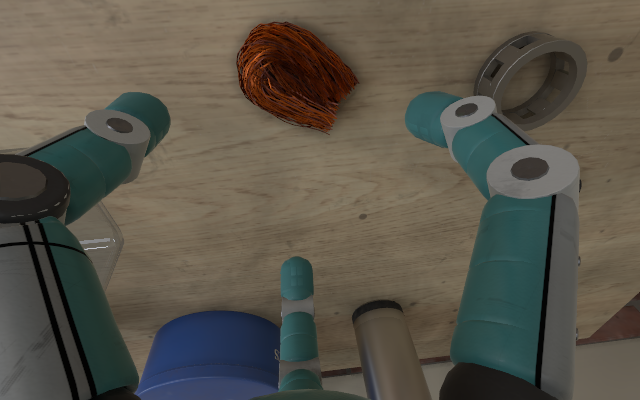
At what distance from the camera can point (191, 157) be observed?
26.2 cm

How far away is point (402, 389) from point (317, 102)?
0.327 meters

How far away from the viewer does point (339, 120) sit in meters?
0.254

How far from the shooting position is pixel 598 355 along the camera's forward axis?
61.3 cm

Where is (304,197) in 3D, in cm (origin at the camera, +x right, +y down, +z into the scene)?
(-1.5, -0.2, 30.3)

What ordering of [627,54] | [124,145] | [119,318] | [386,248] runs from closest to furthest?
[124,145] → [627,54] → [386,248] → [119,318]

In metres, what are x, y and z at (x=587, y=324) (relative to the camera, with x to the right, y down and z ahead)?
(0.499, 0.232, 0.566)

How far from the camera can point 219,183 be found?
11.11 inches

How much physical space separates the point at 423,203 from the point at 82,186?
0.996ft

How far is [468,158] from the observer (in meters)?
0.087

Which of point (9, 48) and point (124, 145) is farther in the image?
point (9, 48)

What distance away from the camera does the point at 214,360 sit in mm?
363

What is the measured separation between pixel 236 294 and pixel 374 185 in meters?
0.233

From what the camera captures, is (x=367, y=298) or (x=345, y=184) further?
(x=367, y=298)

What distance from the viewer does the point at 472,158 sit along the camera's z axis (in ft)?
0.278

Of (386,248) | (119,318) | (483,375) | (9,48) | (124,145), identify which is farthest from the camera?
(119,318)

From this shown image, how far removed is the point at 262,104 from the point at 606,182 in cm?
37.6

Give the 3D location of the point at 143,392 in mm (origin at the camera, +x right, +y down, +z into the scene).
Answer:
(-206, 225, 354)

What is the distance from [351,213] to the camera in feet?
1.061

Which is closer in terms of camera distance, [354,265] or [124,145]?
[124,145]

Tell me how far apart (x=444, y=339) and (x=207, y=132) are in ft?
1.742

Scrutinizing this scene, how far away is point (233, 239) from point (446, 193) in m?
0.233

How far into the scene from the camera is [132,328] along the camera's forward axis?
422 millimetres
